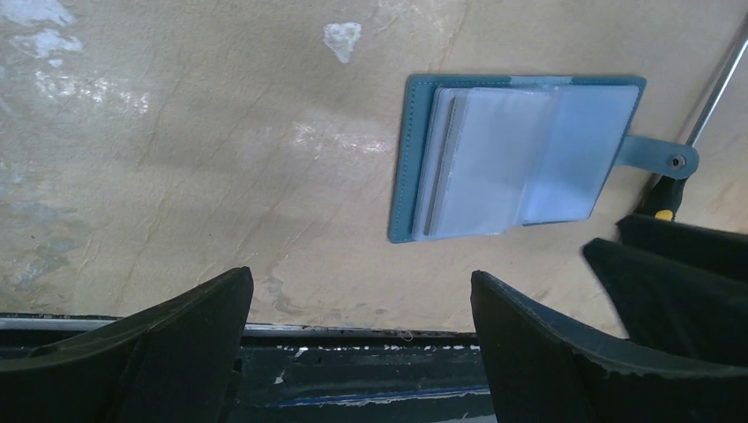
Tell me if the yellow-handled screwdriver located at (658,206) is further right than the fingers.
A: Yes B: No
A
How much more must the gripper move forward for its fingers to be level with the yellow-handled screwdriver located at (658,206)?
A: 34 cm B: 20 cm C: 12 cm
C
